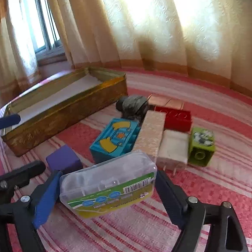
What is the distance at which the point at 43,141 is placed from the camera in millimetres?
209

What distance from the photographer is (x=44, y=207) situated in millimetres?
61

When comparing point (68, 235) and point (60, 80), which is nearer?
point (68, 235)

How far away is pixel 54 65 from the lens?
29.72 inches

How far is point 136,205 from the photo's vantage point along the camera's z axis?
121 millimetres

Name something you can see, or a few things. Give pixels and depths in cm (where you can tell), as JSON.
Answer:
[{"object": "purple block", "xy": [64, 159], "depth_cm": 15.1}, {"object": "clear plastic case", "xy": [109, 187]}, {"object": "bedspread", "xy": [216, 192], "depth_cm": 11.7}, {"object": "empty gold tin", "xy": [63, 115], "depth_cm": 21.8}]

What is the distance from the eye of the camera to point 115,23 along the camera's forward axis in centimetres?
36.6

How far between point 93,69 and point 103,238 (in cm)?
41.2

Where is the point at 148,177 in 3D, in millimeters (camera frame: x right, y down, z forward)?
(19, 40, 99)

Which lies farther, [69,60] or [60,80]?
[69,60]

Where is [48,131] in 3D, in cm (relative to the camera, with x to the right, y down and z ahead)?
(-13.6, 0.8, 20.9)

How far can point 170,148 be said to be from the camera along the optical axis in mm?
152

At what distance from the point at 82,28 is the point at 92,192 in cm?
59.3

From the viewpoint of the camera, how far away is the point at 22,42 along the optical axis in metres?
0.614

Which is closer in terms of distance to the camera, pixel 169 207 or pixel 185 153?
pixel 169 207

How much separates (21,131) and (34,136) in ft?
0.088

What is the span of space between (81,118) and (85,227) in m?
0.192

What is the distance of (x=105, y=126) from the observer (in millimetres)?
226
